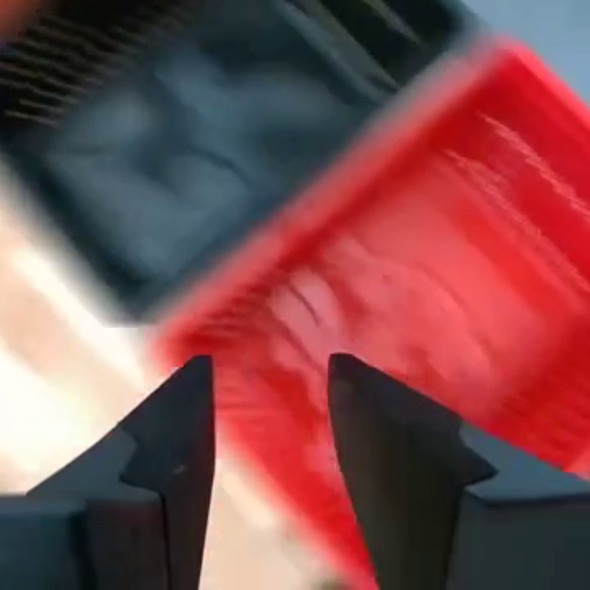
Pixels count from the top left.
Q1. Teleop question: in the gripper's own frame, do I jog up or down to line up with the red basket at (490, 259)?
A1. down

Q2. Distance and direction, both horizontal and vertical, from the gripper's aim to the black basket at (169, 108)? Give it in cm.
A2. left 4.7 cm; up 4.9 cm

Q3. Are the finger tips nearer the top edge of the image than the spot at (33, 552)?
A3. yes

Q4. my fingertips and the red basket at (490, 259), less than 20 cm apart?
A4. no

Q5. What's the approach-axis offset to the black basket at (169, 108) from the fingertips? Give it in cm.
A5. 30.9 cm

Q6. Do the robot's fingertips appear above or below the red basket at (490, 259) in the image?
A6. below

